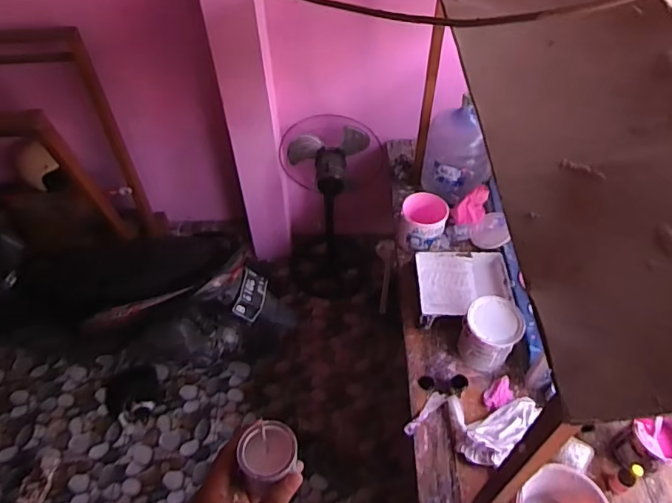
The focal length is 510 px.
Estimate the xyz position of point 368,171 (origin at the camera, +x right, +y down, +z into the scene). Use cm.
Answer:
(15.7, -39.0, 245.7)

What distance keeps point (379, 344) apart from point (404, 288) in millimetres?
873

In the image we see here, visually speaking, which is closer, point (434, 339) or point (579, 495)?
point (579, 495)

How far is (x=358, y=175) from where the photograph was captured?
2.467 m

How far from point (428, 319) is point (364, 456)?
0.956 metres

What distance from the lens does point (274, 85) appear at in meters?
2.371

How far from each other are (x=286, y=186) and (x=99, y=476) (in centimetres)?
163.6

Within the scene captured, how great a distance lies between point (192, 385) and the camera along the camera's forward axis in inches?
102.24

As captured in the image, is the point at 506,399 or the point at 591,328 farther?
the point at 506,399

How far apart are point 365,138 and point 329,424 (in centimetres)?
138.6

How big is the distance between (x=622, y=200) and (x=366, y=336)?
211.8 cm

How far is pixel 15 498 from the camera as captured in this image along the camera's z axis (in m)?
2.265

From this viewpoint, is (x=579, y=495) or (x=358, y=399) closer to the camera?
(x=579, y=495)

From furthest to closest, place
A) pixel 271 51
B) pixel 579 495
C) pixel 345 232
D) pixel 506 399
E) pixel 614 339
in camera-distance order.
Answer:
pixel 345 232, pixel 271 51, pixel 506 399, pixel 579 495, pixel 614 339

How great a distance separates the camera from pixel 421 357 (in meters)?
1.800

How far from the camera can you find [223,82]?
7.136ft

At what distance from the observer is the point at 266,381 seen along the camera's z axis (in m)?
2.502

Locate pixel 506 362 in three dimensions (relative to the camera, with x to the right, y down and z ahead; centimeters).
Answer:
(58.6, 38.3, 173.0)

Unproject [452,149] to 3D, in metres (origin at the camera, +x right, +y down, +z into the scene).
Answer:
(0.483, -0.425, 2.091)

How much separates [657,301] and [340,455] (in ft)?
6.793

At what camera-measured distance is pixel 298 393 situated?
2546 mm

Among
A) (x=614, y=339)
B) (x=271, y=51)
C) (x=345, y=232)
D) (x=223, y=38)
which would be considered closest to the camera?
(x=614, y=339)

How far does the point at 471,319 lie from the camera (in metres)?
1.651
